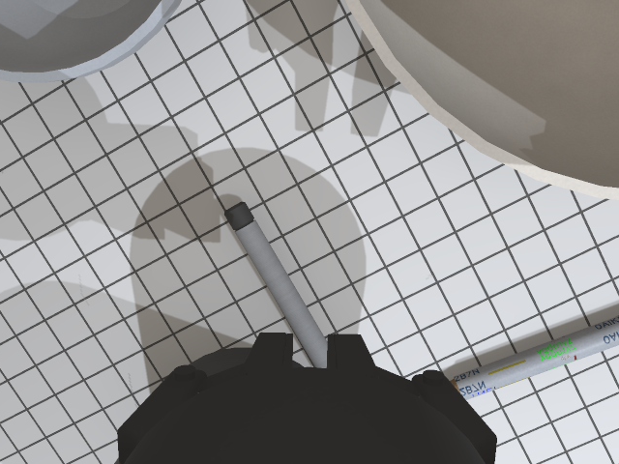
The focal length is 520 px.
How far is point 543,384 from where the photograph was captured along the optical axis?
0.689ft

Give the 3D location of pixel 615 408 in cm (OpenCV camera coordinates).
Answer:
(12.5, 7.2, 21.0)

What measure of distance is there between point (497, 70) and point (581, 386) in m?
0.131

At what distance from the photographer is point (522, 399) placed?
0.695 ft

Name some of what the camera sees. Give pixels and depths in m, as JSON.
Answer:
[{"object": "pen", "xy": [279, 282], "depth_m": 0.200}]

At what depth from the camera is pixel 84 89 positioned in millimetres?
200

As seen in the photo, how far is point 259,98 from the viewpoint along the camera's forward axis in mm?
196

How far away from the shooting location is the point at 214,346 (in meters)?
0.216

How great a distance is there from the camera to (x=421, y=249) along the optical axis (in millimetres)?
203

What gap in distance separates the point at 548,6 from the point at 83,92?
0.566 ft

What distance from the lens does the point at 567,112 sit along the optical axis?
0.167 metres

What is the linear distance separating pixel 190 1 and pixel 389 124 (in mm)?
86

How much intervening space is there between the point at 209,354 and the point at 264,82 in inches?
4.38

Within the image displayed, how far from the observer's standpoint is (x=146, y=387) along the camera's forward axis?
222mm

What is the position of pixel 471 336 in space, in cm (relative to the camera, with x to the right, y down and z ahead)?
(6.5, 4.2, 20.8)
